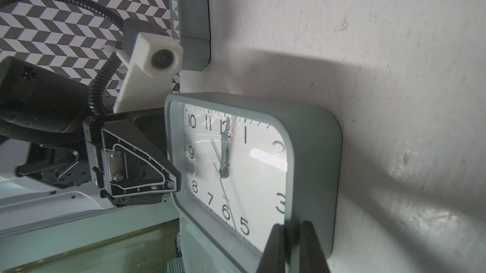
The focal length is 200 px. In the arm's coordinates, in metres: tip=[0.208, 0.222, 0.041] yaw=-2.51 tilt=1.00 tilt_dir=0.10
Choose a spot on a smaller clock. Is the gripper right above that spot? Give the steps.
Smaller clock: pixel (255, 151)
Going straight down, the gripper lands at: (326, 209)
Offset right in the picture ≈ -0.054 m
Offset up in the picture ≈ 0.025 m
Picture right, in the arm's axes = (cos(yaw), sin(yaw)) = (cos(-2.51), sin(-2.51)) = (-0.807, -0.590)
Picture up, in the arm's axes = (-sin(yaw), cos(yaw)) = (0.590, -0.807)
Move = offset right × picture right + offset up × picture up = -0.054 × (-0.807, -0.590) + 0.025 × (0.590, -0.807) = (0.058, 0.012) m
Goal = tip + move = (0.208, 0.222) + (0.058, 0.012) = (0.266, 0.234) m
Length of the move = √(0.058² + 0.012²) = 0.059 m
Lined up (within 0.02 m)? 0.059 ≥ 0.02, so no
